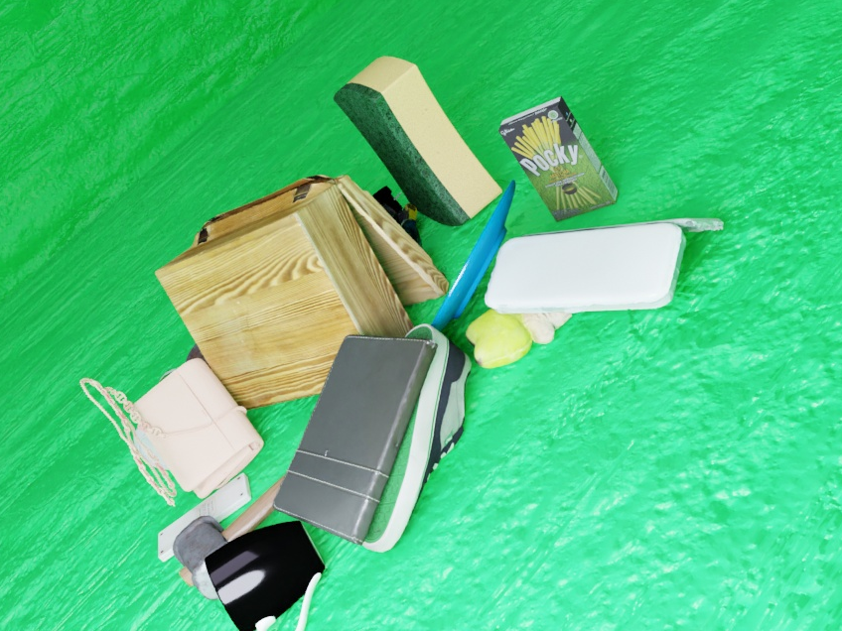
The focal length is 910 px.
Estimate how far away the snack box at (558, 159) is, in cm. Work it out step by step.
Endpoints: (528, 110), (589, 211)
Real size ≈ 14.4 cm
Size in the image = √((589 − 528)² + (211 − 110)²) = 118 px
Depth = focal length × real size ÷ size in the image = 910 × 14.4 ÷ 118 = 111.1 cm
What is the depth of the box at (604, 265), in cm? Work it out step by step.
Endpoints: (497, 253), (721, 229)
Real size ≈ 23.5 cm
Size in the image = √((721 − 497)² + (253 − 229)²) = 225 px
Depth = focal length × real size ÷ size in the image = 910 × 23.5 ÷ 225 = 95.0 cm
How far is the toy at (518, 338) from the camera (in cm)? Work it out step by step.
Endpoints: (468, 325), (564, 324)
Real size ≈ 10.3 cm
Size in the image = √((564 − 468)² + (325 − 324)²) = 96 px
Depth = focal length × real size ÷ size in the image = 910 × 10.3 ÷ 96 = 97.6 cm
